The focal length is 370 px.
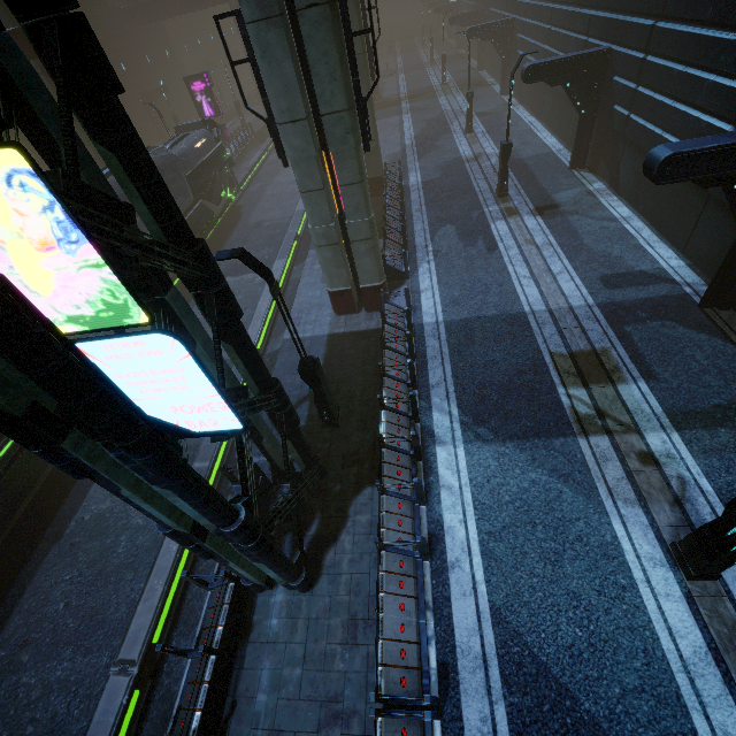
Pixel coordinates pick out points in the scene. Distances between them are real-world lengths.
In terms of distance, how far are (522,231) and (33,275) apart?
17432 millimetres

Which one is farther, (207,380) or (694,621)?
(694,621)

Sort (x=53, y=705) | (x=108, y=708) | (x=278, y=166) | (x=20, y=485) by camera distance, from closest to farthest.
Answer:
(x=108, y=708), (x=53, y=705), (x=20, y=485), (x=278, y=166)

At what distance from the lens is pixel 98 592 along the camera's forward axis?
389 inches

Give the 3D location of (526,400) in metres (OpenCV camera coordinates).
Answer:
(4.42, 0.92, 10.29)

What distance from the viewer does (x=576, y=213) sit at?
16562 millimetres

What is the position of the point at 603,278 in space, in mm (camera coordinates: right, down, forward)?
(8443, -3200, 13211)

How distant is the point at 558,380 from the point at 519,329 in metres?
2.37

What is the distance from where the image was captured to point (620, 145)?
16469mm

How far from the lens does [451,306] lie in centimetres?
1369

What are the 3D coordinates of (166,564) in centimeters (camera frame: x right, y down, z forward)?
(-512, 497, 933)

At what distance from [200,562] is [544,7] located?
111 ft

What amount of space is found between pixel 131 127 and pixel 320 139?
7.60m

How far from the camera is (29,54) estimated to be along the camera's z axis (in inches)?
687

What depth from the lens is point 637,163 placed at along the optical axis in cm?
1536

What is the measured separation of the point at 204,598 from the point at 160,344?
8.72 m

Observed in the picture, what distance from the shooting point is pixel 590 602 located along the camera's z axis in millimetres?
6977

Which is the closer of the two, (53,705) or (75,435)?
(75,435)

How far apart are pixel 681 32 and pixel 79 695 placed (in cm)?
2521

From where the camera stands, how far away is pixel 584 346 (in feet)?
36.8

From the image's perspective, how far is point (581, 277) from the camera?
13469 millimetres

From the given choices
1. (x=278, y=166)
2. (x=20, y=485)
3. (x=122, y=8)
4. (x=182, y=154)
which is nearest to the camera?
(x=20, y=485)

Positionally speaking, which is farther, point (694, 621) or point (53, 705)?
point (53, 705)
